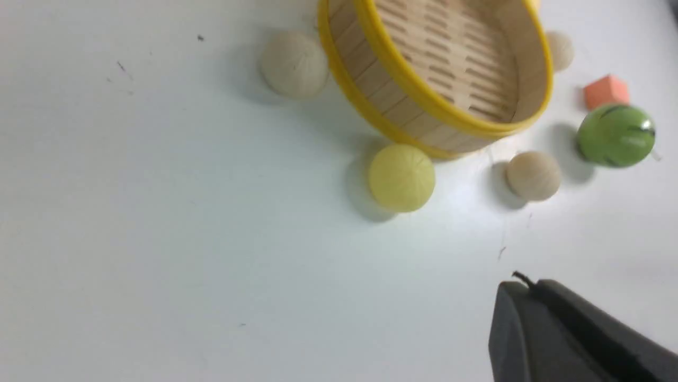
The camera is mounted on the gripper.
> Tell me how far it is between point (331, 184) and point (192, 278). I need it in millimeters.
120mm.
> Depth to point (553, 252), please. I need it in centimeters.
46.0cm.
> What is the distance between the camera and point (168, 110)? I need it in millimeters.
304mm.
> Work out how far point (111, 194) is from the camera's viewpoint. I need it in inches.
10.8in.
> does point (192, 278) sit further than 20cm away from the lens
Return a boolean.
True
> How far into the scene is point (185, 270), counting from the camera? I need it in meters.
0.284m.
